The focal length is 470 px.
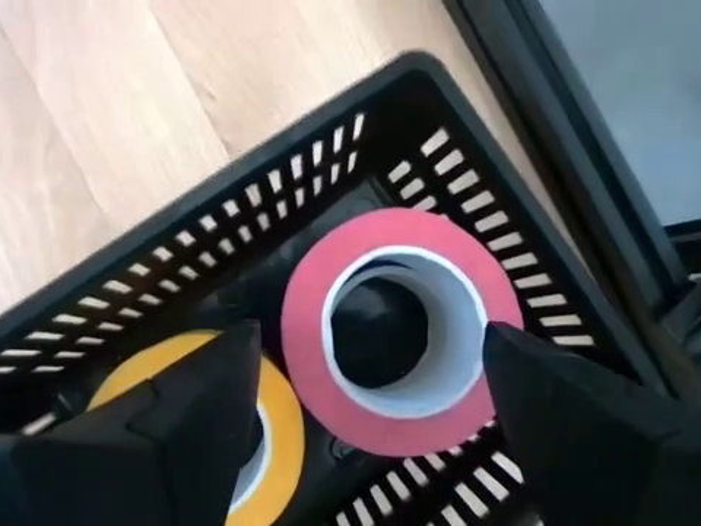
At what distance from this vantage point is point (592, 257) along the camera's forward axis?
17.7 centimetres

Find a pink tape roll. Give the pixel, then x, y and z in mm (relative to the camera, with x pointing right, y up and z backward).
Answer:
[304, 358], at (-11, -23, -112)

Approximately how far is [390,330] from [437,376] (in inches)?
1.15

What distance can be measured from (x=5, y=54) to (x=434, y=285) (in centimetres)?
15.7

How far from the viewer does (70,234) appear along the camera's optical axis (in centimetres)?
15.0

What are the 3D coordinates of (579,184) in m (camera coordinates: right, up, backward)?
(0.081, 0.028, -0.171)

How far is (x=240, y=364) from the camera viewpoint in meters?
0.087

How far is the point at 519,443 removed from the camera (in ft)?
0.302

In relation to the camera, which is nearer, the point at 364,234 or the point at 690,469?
the point at 690,469

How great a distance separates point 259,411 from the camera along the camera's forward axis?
0.124m

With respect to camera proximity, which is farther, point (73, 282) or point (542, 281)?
point (542, 281)

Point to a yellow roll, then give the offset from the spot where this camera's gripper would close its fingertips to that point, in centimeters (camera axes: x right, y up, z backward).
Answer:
[284, 424], offset (-2.4, -2.5, -1.7)

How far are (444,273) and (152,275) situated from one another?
74 millimetres

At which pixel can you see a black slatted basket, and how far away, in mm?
(173, 316), 151 mm

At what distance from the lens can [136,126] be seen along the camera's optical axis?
0.156 metres

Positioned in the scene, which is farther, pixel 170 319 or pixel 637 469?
pixel 170 319

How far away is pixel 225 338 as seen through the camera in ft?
0.301

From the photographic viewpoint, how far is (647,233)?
16.9cm

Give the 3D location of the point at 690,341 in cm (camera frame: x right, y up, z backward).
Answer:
(10.7, -2.5, -15.2)
